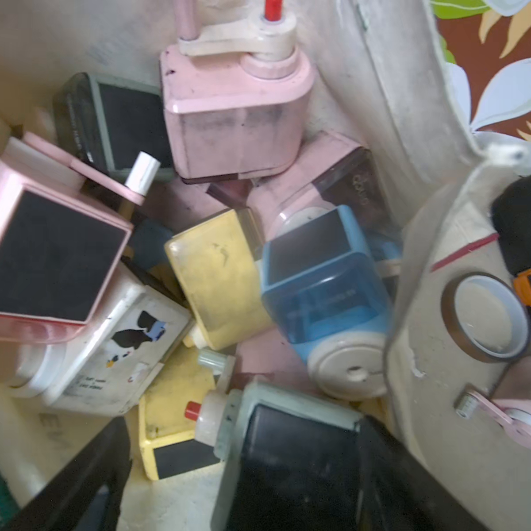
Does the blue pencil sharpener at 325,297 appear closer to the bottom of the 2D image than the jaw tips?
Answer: no
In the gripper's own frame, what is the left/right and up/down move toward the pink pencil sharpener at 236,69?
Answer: left 0.5 cm; up 10.4 cm
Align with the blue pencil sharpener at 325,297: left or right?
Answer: right
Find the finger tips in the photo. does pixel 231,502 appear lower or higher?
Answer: lower
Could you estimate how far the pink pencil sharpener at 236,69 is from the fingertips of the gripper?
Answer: 16.0 cm
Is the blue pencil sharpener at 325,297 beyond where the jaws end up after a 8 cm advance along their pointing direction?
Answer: no
